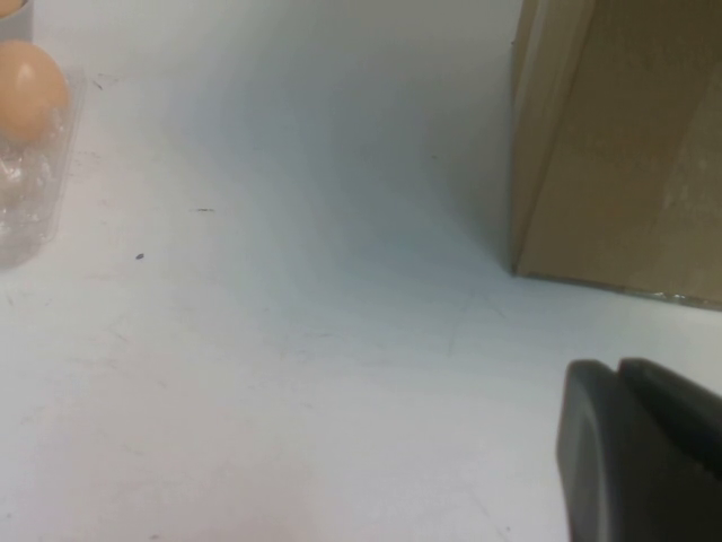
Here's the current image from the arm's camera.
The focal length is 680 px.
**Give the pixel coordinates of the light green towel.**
No light green towel visible

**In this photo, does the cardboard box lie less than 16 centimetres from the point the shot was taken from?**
No

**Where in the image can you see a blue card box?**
No blue card box visible

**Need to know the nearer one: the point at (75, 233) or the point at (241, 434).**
point at (241, 434)

